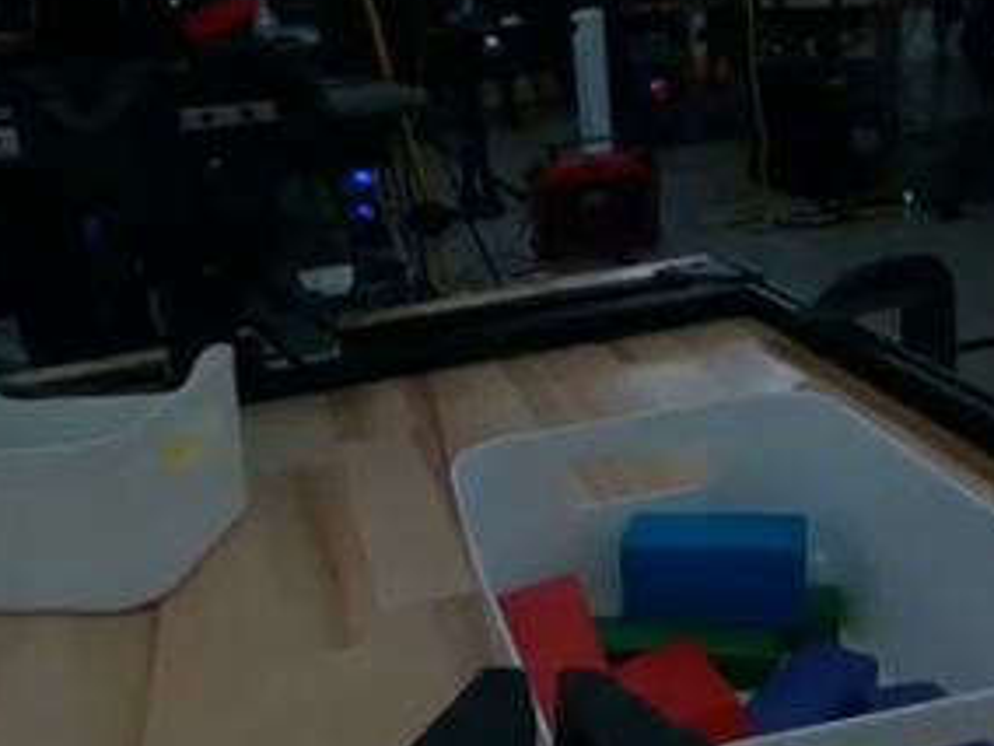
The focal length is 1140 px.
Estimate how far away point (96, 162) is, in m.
0.515
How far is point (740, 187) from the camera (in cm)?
479.0
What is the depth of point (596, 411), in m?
0.649
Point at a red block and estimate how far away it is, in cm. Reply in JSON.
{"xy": [673, 677], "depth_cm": 34.0}
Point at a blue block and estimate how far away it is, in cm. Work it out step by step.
Pixel: (712, 565)
Edges: (621, 569), (806, 569)
Size in the image = 806 - 621 = 185 px
Actual size: about 6.1 cm
Distance from the camera = focal length * actual size / size in the image = 1140 * 6.1 / 185 = 37.6 cm
